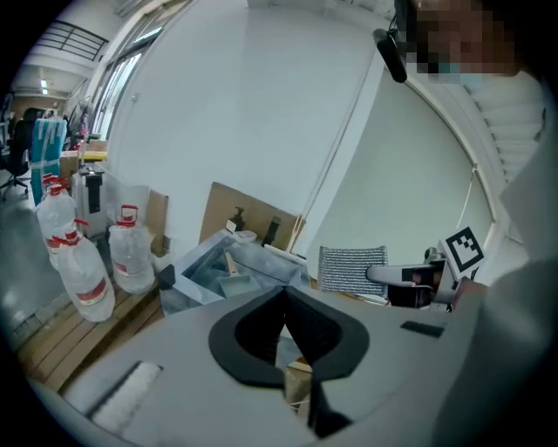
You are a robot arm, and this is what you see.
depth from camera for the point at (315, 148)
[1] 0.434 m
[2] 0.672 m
2
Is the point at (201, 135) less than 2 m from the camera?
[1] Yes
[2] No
1
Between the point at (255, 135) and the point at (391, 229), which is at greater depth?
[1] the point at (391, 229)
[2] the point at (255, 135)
1
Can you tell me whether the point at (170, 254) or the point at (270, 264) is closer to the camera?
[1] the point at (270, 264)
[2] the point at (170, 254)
1
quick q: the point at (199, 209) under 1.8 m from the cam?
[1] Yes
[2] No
1
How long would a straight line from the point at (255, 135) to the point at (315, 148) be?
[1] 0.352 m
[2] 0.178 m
1
